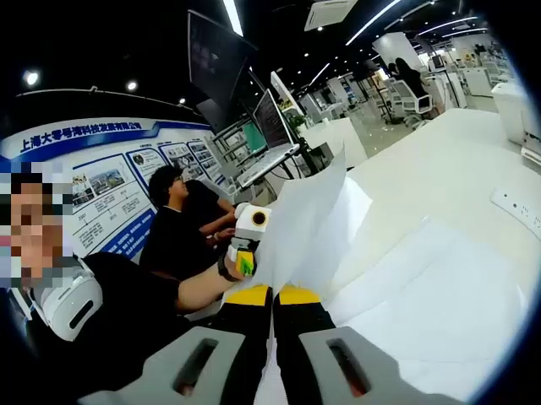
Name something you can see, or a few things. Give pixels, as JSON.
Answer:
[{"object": "poster wall", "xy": [110, 180]}, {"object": "white table", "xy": [439, 160]}, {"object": "white power strip", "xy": [516, 202]}]

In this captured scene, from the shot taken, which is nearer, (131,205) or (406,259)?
(406,259)

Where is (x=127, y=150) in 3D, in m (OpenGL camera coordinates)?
(-1.740, 0.656, -1.553)

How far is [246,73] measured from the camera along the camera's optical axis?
56.3 cm

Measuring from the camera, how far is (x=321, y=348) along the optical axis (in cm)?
4.6

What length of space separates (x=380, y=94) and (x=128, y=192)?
4.873 m

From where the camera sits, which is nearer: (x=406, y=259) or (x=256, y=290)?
(x=256, y=290)

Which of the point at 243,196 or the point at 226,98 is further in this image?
the point at 243,196

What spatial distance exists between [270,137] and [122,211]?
149.5cm

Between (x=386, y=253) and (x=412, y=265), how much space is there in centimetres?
5.1

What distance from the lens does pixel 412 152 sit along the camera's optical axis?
1.272ft

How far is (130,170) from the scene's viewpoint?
1519 millimetres

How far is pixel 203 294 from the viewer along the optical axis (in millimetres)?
383

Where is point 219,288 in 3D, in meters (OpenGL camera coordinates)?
(-0.122, -0.199, -0.373)

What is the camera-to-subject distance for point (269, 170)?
623 millimetres

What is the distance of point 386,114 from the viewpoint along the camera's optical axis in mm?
3259

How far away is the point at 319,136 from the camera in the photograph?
1.761m

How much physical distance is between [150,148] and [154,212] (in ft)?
3.528
